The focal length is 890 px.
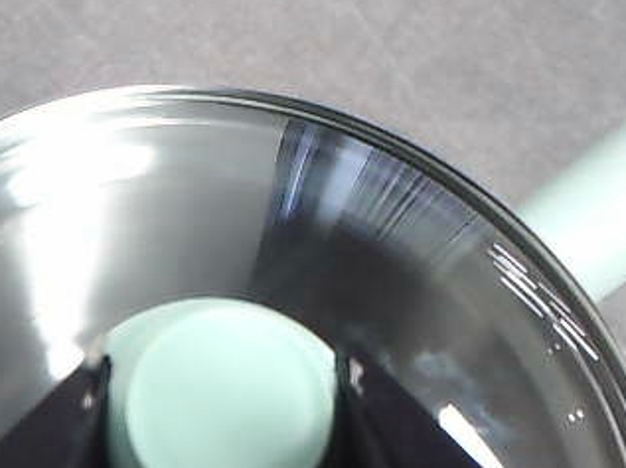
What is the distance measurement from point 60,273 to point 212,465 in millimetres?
72

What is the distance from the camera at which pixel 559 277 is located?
6.70 inches

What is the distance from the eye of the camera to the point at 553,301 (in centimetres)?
16.9

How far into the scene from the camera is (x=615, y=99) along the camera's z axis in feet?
1.302

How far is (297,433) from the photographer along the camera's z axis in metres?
0.108

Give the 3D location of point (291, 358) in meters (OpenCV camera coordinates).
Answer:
(-0.003, 0.015, 0.113)

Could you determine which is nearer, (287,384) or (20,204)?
(287,384)

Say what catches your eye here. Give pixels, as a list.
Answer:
- round glass lid [34, 261]

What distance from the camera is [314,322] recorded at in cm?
17.8

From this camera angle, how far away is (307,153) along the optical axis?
0.591 feet

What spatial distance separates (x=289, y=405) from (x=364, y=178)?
0.254 feet

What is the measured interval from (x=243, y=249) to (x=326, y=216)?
18 millimetres

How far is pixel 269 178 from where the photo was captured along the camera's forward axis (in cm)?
17.9

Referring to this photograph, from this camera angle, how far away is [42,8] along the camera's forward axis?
0.366 metres

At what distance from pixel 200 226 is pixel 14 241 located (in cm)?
3.6

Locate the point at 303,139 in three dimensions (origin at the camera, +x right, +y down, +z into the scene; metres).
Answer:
(-0.002, -0.019, 0.180)

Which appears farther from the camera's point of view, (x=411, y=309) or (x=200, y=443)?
(x=411, y=309)

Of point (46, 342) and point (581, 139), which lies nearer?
point (46, 342)
